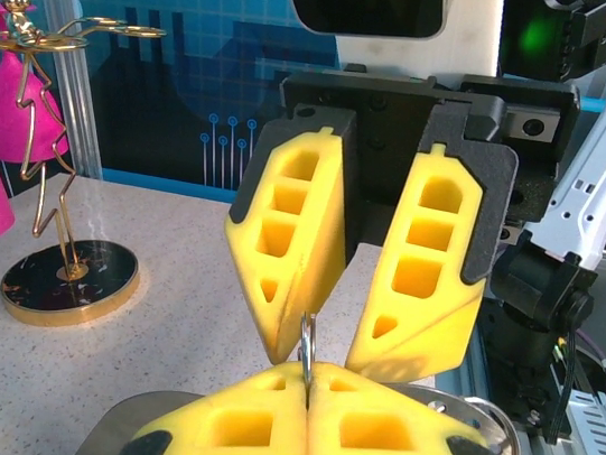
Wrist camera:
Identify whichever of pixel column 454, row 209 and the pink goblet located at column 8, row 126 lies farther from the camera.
pink goblet located at column 8, row 126

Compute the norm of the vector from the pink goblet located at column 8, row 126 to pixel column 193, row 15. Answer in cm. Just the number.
35.7

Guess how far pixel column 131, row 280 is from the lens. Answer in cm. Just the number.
53.9

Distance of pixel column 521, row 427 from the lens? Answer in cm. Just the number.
41.1

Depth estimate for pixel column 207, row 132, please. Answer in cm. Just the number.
80.8

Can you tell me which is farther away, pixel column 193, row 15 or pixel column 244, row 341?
pixel column 193, row 15

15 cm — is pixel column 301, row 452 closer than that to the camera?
Yes.

